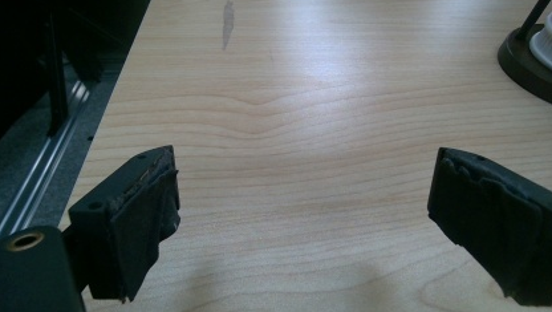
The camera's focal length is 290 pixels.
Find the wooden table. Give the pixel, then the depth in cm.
(312, 101), 18.0 cm
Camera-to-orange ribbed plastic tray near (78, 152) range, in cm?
can't see any orange ribbed plastic tray
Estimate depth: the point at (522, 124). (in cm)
about 17.1 cm
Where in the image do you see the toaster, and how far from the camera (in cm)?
not visible
